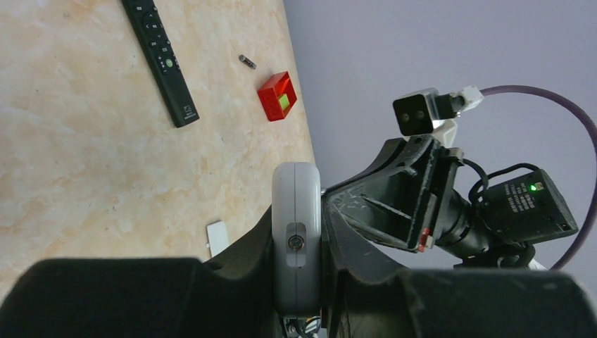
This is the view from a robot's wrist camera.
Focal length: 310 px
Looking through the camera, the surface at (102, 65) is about 28.6 centimeters away.
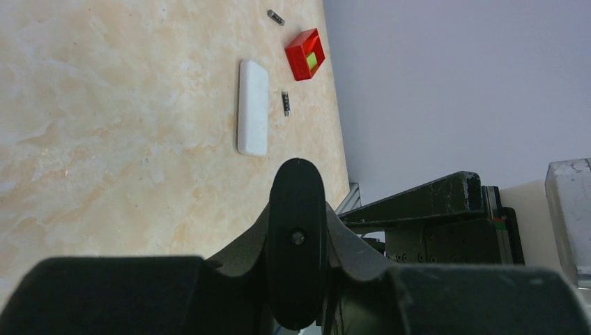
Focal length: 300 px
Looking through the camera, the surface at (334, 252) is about 9.3 centimeters away.
